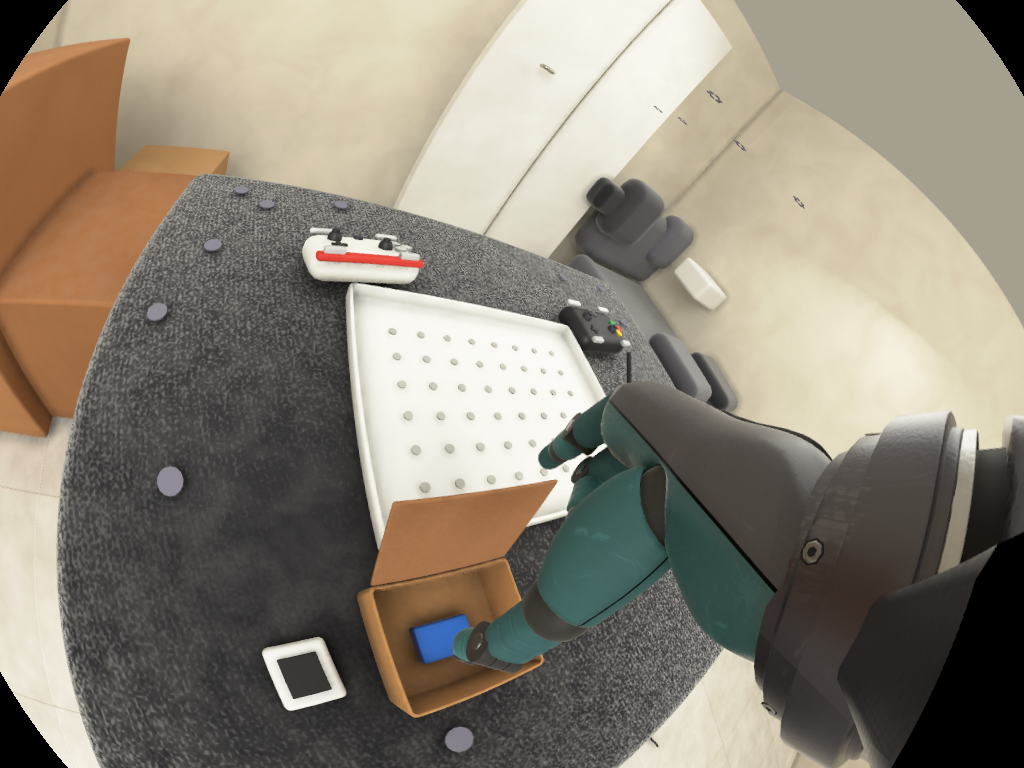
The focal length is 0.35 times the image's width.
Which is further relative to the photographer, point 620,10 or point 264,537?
point 620,10

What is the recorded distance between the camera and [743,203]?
2.112 m

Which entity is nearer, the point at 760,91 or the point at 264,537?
the point at 264,537

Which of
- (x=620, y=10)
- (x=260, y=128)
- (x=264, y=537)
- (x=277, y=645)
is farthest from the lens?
(x=260, y=128)

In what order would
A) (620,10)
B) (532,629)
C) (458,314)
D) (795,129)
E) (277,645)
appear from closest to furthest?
(532,629) → (277,645) → (458,314) → (620,10) → (795,129)

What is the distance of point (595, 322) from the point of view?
2.412 ft

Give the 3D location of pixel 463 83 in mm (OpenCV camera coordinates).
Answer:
(-239, -1480, 1291)

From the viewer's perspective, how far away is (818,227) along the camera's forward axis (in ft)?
5.428

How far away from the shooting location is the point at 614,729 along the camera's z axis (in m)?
0.268

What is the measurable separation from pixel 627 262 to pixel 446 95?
5.949 ft

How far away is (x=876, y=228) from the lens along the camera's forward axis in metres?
1.289

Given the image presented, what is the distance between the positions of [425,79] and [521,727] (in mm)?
2289

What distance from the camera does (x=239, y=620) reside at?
0.587 ft

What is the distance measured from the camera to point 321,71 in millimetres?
1088

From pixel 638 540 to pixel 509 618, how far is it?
54 millimetres

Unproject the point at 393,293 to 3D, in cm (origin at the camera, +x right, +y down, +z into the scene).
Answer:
(-17.0, -13.0, 47.9)

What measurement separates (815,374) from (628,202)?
5.590 feet

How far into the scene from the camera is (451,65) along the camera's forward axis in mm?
1311

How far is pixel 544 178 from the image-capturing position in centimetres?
189.6

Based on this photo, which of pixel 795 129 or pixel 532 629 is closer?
pixel 532 629

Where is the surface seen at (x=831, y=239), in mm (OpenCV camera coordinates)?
(2205, -997, 1587)

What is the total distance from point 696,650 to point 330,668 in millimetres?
536

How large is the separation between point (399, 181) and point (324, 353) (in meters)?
1.939
